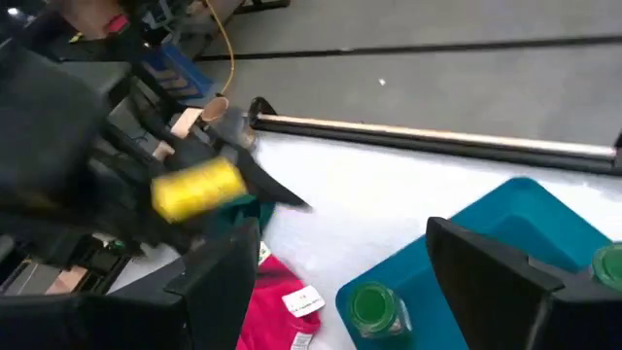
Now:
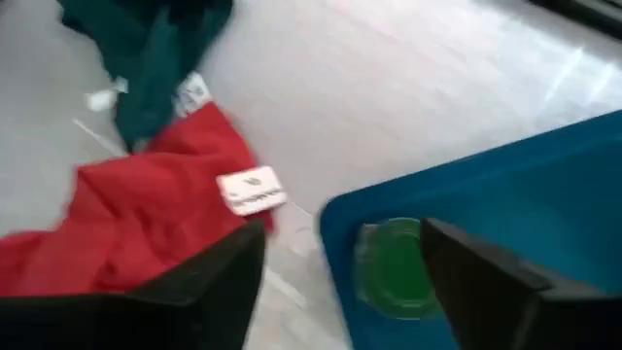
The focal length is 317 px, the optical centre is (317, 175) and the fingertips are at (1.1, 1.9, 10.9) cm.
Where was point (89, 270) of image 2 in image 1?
out of view
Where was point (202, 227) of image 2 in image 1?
[277, 332]
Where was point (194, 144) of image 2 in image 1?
[265, 281]
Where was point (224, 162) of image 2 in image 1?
[284, 288]
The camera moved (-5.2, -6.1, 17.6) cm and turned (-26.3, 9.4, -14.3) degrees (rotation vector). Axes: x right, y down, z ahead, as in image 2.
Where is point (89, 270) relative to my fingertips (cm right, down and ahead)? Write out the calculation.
In image 1: out of view, so can't triangulate
Depth by eye ≈ 23.0 cm
Right of the camera ≈ -16.7 cm
Down from the camera ≈ 7.0 cm
Offset = (right, down, depth) - fingertips = (-16.7, 7.0, 23.0) - (1.1, 1.9, 10.9) = (-17.8, 5.1, 12.1) cm
Between the fingers? no
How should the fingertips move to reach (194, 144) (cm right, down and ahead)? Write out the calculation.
In image 1: (265, 281)
Lens distortion: small, but there's too little parallax to triangulate reliably
Depth by eye ≈ 26.5 cm
Right of the camera = (x - centre x) × depth / focal length = (194 - 317) × 26.5 / 317 = -10.3 cm
Down from the camera = (y - centre y) × depth / focal length = (144 - 175) × 26.5 / 317 = -2.6 cm
Offset = (right, down, depth) - fingertips = (-10.3, -2.6, 26.5) - (1.1, 1.9, 10.9) = (-11.4, -4.5, 15.6) cm
Between the fingers? no
